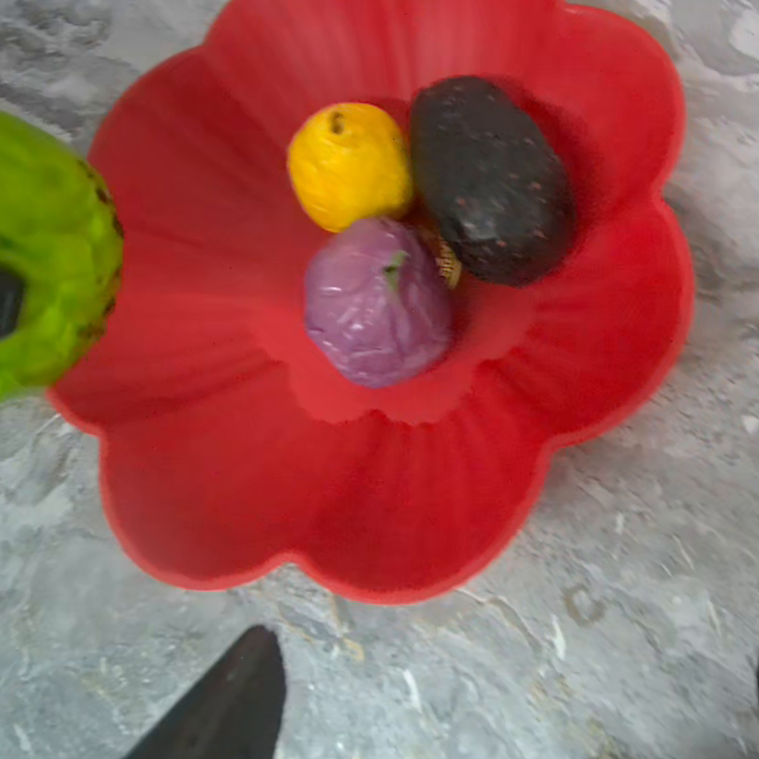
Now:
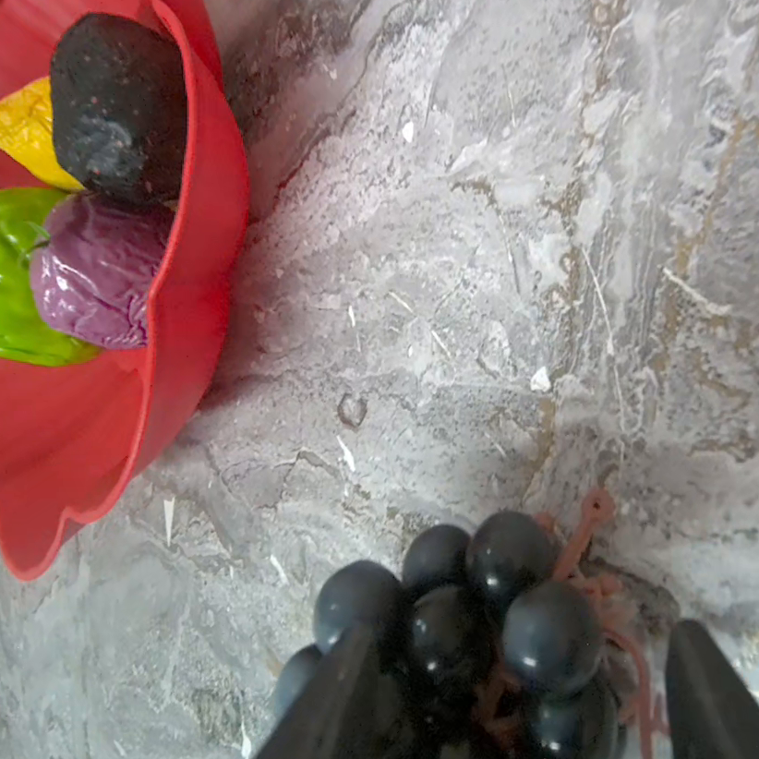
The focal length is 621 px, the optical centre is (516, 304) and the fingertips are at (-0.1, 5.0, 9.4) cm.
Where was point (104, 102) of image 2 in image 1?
[543, 192]
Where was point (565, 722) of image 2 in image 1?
out of view
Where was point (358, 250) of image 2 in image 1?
[652, 474]
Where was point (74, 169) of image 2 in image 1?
[466, 219]
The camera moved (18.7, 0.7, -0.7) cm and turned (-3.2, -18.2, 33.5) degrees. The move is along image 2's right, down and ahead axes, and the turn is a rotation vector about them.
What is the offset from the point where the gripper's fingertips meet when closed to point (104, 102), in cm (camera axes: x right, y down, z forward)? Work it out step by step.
Same point in image 1: (543, 192)
Lens distortion: small
Corrected for the turn = (543, 192) rotated by (3.2, 18.2, -33.5) degrees = (657, 97)
Disparity in x = 657 − 104 = 553 px
Pixels from centre = 657 − 516 = 141 px
Depth = (focal length × move right − pixels from centre × move ahead) / disparity = (621 × 18.7 − 141 × (-0.7)) / 553 = (11612.7 − (-98.7)) / 553 = 11711.4 / 553 = 21.2 cm
Right of the camera ≈ -14.0 cm
Down from the camera ≈ -6.5 cm
From the fingertips = (right, down, depth) − fingertips = (-14.0, -6.5, 21.2) − (-0.1, 5.0, 9.4) = (-13.9, -11.5, 11.8) cm
Between the fingers? no
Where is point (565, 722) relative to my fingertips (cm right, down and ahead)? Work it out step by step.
Same point in image 1: out of view, so can't triangulate
Depth by eye ≈ 11.3 cm
Right of the camera ≈ 0.9 cm
Down from the camera ≈ 7.2 cm
From the fingertips = (right, down, depth) − fingertips = (0.9, 7.2, 11.3) − (-0.1, 5.0, 9.4) = (1.0, 2.2, 1.9) cm
Between the fingers? no
